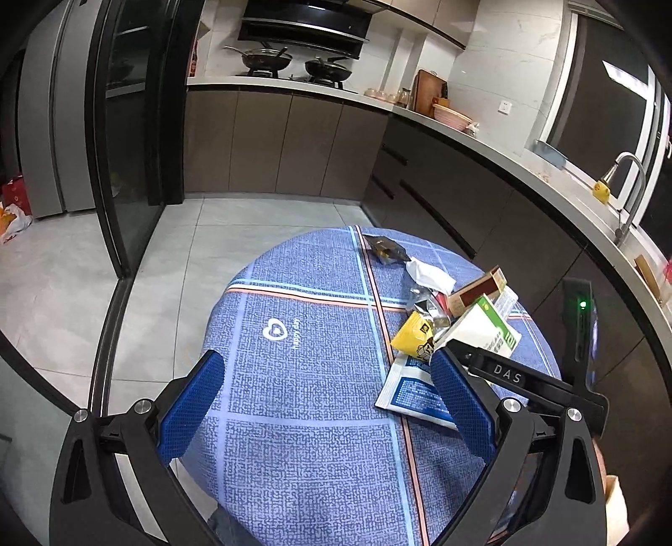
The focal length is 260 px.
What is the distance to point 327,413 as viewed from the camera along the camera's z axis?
0.20 metres

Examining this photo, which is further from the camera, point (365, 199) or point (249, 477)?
point (365, 199)

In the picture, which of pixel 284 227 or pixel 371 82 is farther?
pixel 371 82

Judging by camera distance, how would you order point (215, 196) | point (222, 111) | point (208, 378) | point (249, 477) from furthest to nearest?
point (215, 196), point (222, 111), point (249, 477), point (208, 378)

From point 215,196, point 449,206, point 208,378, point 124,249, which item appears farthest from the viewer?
point 215,196

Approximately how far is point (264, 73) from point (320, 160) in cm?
71.6

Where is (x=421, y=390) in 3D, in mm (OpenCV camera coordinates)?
(87, 105, 220)

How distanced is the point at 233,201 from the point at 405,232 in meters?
1.04

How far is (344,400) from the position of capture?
218 mm

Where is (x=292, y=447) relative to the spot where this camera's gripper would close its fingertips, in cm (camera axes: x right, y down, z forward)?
(-3.1, 9.9, 4.5)

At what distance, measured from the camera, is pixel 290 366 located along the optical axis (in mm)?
232

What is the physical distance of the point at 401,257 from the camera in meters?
0.38

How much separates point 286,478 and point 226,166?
61.63 inches

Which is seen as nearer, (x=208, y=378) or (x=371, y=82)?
(x=208, y=378)

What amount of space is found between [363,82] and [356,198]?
980 mm

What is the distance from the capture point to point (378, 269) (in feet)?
1.23

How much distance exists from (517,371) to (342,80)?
1.84 metres

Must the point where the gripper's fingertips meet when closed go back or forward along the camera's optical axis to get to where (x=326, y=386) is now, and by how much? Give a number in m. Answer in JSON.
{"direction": "forward", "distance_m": 0.095}

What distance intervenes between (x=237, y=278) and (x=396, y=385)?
21.6 centimetres

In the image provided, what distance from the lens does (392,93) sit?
1.58m

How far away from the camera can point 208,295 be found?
942mm

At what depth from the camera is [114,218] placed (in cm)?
68.0

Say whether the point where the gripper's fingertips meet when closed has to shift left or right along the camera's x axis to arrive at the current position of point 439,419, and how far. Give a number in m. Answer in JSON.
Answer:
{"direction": "right", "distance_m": 0.101}

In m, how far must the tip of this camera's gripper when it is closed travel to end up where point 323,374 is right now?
0.12

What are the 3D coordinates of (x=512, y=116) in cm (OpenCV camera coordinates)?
(108.1, -97.4, 100.1)

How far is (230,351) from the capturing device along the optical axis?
0.737 ft

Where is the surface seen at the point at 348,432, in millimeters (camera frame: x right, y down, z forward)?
(16, 132, 196)
